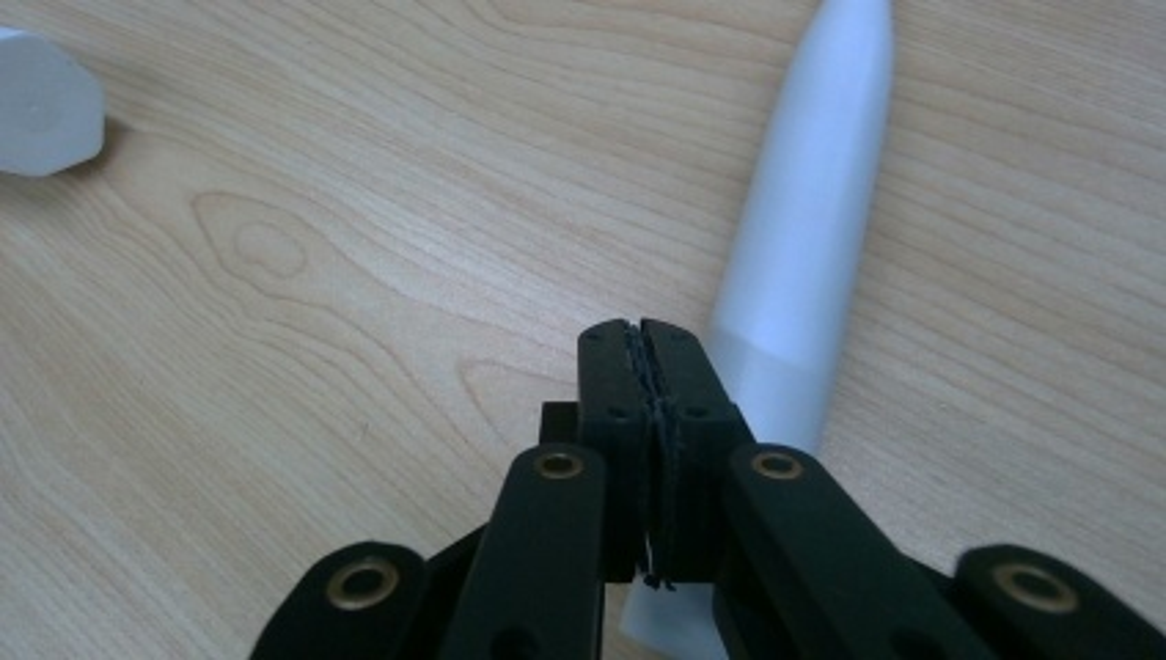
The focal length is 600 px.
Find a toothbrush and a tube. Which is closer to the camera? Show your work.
Toothbrush: at (809, 259), depth ≈ 12.3 cm
Tube: at (42, 105), depth ≈ 15.9 cm
Depths: 12.3 < 15.9
Answer: toothbrush
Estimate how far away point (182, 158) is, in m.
0.174
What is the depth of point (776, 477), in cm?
6.9
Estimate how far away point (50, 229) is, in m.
0.170
